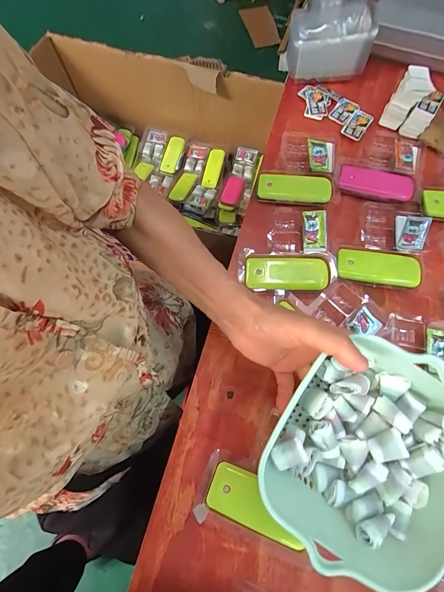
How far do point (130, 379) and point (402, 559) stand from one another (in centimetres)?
27.8

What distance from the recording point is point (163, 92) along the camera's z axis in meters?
0.724

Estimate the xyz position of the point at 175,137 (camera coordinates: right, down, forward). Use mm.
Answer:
(-126, -431, 791)

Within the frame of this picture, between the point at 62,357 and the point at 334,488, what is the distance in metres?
0.260

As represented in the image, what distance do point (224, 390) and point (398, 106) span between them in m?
0.493

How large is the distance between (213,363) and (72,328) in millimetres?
164

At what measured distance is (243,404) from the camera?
0.334 meters

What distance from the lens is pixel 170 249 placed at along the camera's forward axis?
0.956 feet

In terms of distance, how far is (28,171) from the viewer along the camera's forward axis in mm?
180

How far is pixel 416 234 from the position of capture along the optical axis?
0.377 m

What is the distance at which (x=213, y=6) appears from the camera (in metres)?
1.814

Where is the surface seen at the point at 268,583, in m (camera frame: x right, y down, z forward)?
(0.046, 0.277, 0.279)

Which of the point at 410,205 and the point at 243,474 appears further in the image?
the point at 410,205

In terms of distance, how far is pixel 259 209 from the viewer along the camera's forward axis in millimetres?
417

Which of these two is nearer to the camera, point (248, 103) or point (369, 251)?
point (369, 251)

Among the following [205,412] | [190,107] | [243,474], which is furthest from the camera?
[190,107]

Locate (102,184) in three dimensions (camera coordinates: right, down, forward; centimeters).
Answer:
(-10.0, -9.5, 24.9)

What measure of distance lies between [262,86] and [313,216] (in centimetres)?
40.7

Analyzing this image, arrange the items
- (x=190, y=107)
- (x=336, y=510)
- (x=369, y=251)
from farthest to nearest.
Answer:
(x=190, y=107) → (x=369, y=251) → (x=336, y=510)

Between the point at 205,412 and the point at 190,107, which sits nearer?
the point at 205,412

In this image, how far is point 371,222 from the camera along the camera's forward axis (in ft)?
1.294

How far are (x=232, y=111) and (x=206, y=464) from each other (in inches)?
29.14

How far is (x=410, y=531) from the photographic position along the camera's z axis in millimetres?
240
